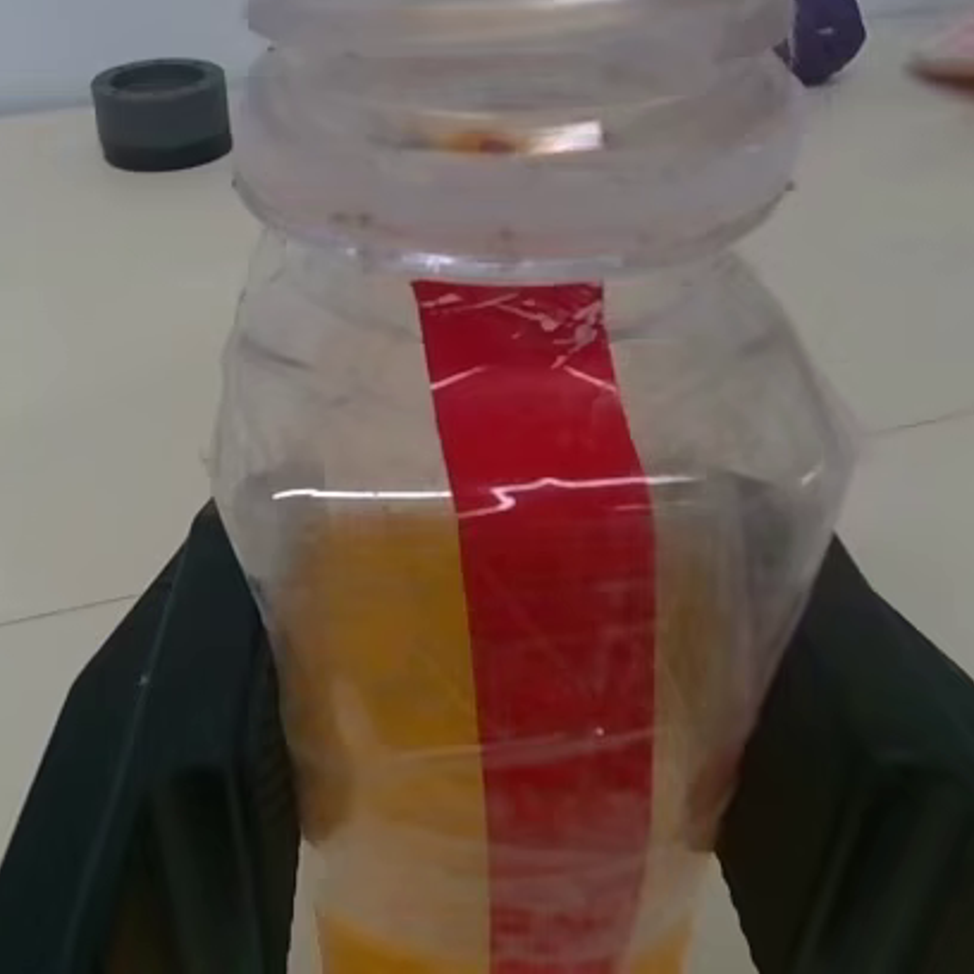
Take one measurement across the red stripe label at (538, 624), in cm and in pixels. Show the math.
Physical size ≈ 1.2 cm
Edges: (471, 632), (656, 611)
Size in pixels = √((656 − 471)² + (632 − 611)²) = 186 px
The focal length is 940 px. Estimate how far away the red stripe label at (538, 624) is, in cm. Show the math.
Distance = focal length × physical size / size in pixels = 940 × 1.2 / 186 = 6.1 cm
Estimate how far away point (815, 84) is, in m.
0.500
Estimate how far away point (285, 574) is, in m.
0.065
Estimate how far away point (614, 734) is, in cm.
6.3
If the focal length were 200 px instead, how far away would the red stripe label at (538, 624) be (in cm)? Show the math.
Distance = focal length × physical size / size in pixels = 200 × 1.2 / 186 = 1.3 cm
